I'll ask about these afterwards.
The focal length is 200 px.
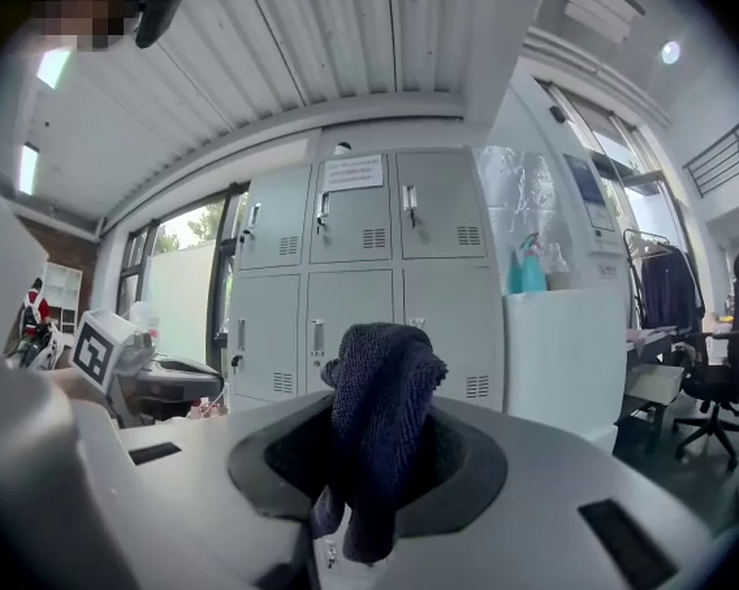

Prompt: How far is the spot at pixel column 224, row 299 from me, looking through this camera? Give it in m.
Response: 1.531 m

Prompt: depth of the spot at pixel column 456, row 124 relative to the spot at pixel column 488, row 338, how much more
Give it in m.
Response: 0.642 m

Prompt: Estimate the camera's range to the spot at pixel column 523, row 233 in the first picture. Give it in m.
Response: 0.562 m

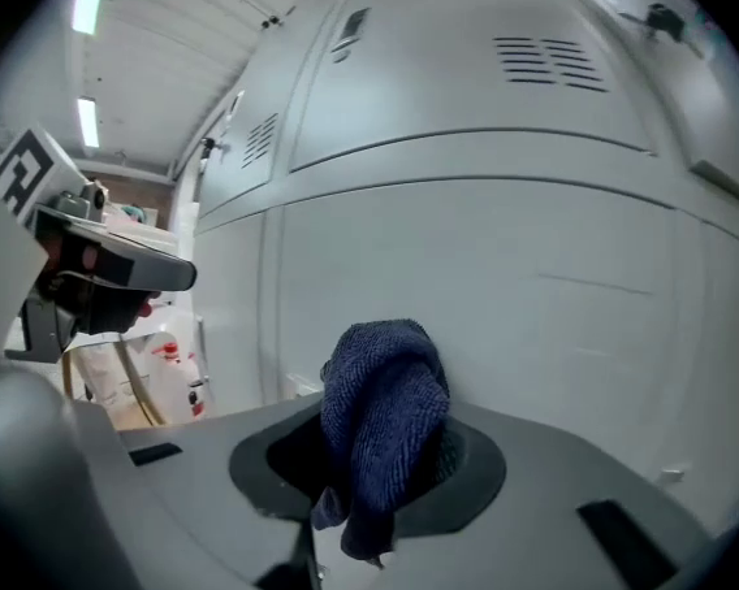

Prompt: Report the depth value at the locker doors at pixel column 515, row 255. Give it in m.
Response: 0.078 m

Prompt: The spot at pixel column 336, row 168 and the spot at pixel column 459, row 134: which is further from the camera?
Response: The spot at pixel column 336, row 168

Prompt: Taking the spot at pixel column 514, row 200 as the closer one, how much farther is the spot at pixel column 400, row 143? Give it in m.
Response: 0.027 m

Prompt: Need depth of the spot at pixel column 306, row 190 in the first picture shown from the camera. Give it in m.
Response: 0.668 m

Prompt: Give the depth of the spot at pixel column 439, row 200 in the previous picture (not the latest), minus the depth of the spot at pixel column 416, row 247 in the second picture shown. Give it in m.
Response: 0.492 m

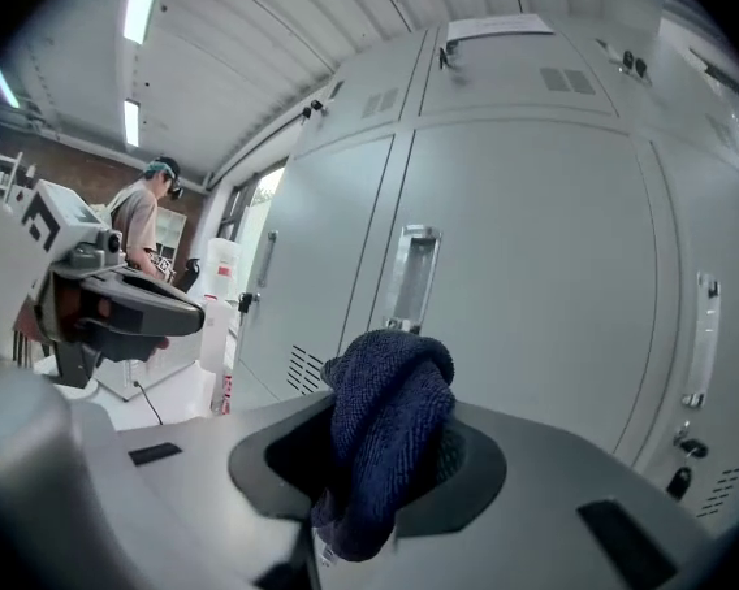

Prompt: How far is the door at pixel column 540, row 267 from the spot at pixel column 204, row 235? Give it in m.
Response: 4.308 m

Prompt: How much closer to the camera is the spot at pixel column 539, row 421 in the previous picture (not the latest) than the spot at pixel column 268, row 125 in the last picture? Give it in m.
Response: 1.596 m

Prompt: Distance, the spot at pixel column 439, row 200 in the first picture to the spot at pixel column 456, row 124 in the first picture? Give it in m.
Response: 1.224 m

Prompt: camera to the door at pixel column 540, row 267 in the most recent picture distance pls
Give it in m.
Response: 0.131 m

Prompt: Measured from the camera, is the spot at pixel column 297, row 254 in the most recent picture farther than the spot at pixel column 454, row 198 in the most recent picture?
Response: Yes

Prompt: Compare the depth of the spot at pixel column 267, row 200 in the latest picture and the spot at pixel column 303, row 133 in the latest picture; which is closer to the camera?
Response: The spot at pixel column 303, row 133 in the latest picture

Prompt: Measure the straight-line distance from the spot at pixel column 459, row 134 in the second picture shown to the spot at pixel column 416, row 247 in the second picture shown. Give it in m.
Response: 0.071 m

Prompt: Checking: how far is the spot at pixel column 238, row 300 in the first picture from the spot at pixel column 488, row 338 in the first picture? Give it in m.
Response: 0.836 m

